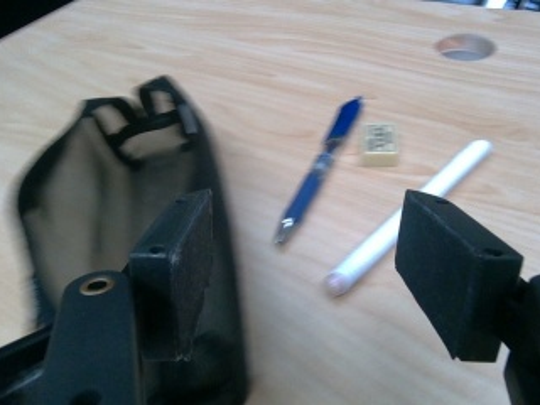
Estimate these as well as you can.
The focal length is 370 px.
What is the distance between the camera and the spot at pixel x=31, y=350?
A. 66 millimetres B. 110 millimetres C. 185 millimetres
A. 66 millimetres
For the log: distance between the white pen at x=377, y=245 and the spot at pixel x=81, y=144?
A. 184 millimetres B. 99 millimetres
A. 184 millimetres
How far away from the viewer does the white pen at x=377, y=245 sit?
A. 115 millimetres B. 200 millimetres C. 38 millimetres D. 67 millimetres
B. 200 millimetres
